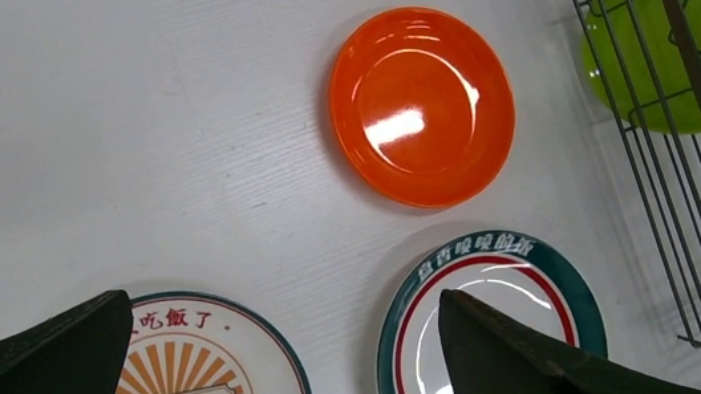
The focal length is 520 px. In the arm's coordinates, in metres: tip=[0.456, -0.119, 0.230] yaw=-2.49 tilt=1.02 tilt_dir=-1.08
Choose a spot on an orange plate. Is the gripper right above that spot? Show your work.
Orange plate: pixel (422, 112)
Spot straight below the gripper: (218, 302)
Offset right in the picture ≈ 0.153 m
Offset up in the picture ≈ 0.143 m
Picture right, in the arm's axes = (cos(yaw), sin(yaw)) = (cos(-2.49), sin(-2.49)) = (-0.795, -0.606)
Picture up, in the arm's axes = (-sin(yaw), cos(yaw)) = (0.606, -0.795)
Move = offset right · picture right + offset up · picture up = 0.153 · (-0.795, -0.606) + 0.143 · (0.606, -0.795) = (-0.035, -0.206) m
Target = tip + move = (0.456, -0.119) + (-0.035, -0.206) = (0.421, -0.325) m
Distance to move = √((-0.035)² + (-0.206)²) = 0.209 m
Lined up (within 0.02 m)? 0.209 ≥ 0.02, so no
